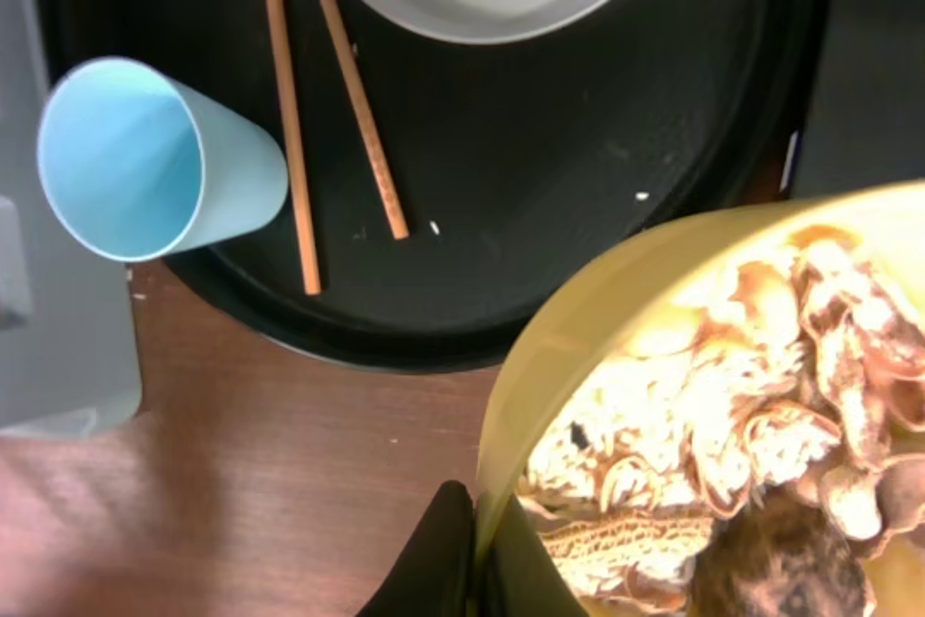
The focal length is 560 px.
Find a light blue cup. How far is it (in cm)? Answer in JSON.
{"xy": [161, 170], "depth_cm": 25.9}
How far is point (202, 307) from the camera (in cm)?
32.1
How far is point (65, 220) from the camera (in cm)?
22.5
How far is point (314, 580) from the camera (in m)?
0.336
